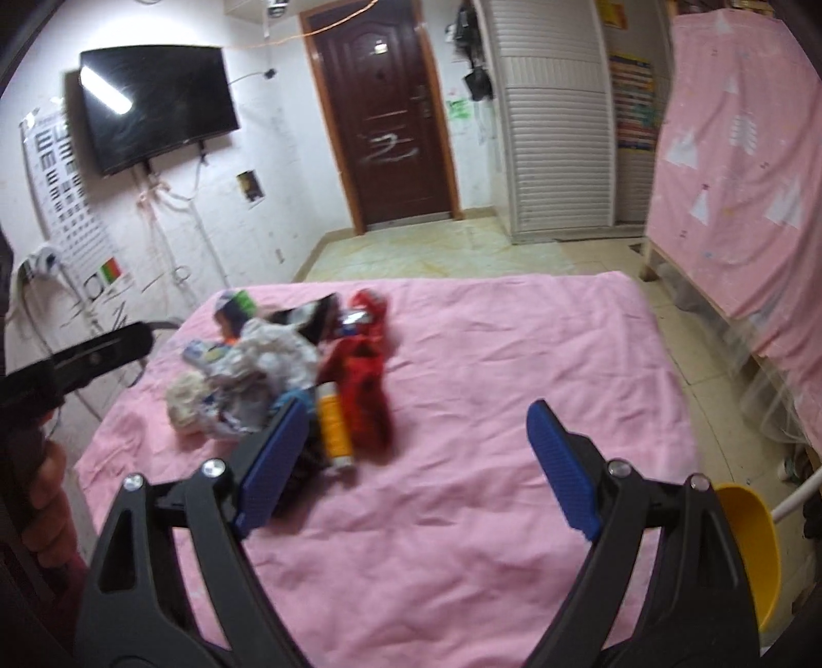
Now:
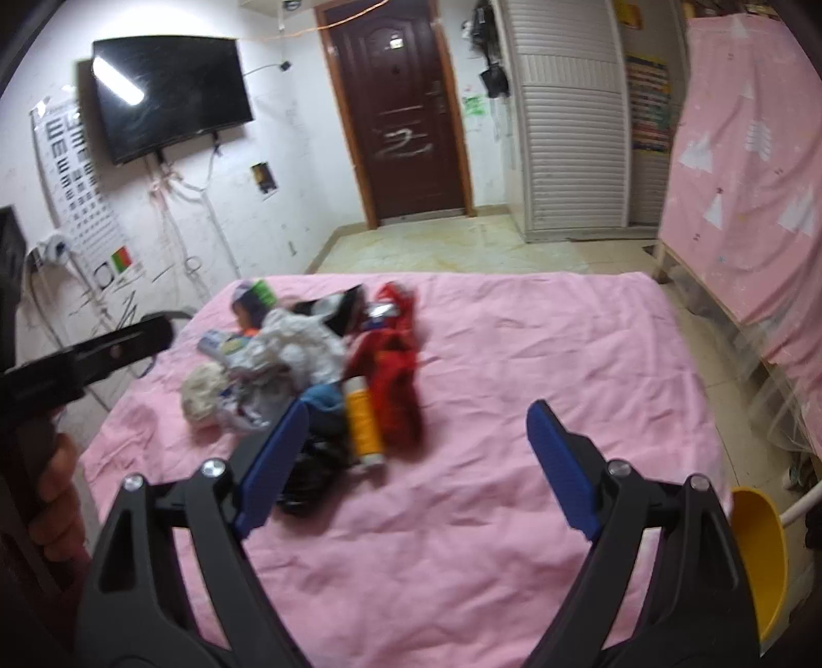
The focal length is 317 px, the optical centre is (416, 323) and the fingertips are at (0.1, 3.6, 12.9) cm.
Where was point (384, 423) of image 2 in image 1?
[354, 426]
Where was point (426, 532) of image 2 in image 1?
[393, 531]
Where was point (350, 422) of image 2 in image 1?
[322, 426]
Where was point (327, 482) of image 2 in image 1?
[301, 483]
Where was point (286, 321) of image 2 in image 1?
[263, 330]
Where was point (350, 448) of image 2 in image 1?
[322, 451]
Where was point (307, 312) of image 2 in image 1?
[283, 321]
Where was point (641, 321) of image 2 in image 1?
[614, 321]
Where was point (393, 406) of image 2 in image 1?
[362, 410]
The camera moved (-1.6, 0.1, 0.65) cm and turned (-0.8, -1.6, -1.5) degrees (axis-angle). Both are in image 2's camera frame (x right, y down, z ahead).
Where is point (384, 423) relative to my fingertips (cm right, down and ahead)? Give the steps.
Match in image 1: (354, 426)
Lens distortion: too large to triangulate
Depth ~ 18.3 cm
Right of the camera ~ -1.9 cm
Down from the camera ~ 6.0 cm
Offset = (right, down, depth) - fingertips = (-1.9, 6.0, 18.3) - (0.1, 3.6, 12.9) = (-2.0, 2.4, 5.4) cm
Between the fingers? no
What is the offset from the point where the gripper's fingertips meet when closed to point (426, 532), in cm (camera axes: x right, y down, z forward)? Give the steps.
Match in image 1: (393, 531)
Lens distortion: too large to triangulate
Depth ~ 14.0 cm
Right of the camera ~ 0.5 cm
Down from the camera ~ 10.9 cm
Offset = (right, down, depth) - fingertips = (0.5, 10.9, 14.0) - (0.1, 3.6, 12.9) = (0.4, 7.3, 1.1) cm
Between the fingers? no
